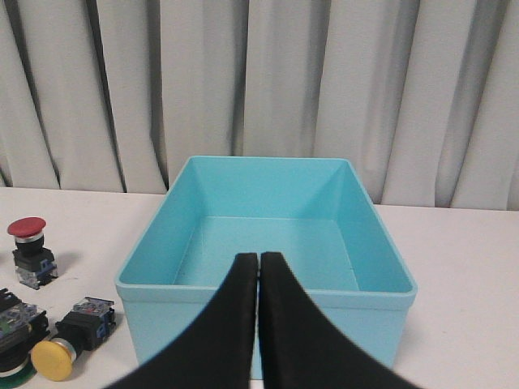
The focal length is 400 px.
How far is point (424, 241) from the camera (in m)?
0.569
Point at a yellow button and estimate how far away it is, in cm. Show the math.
Location: (51, 360)
Edges: (32, 351), (71, 370)
Size in pixels = √((71 - 32)² + (370 - 351)²) = 43 px
Physical size ≈ 3.7 cm
Depth = focal length · physical size / size in pixels = 400 · 3.7 / 43 = 34.4 cm
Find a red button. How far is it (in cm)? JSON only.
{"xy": [26, 227], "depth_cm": 44.4}
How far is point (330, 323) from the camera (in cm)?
7.8
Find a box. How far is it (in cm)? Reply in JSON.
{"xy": [305, 208], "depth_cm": 60.4}
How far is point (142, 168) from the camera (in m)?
0.669
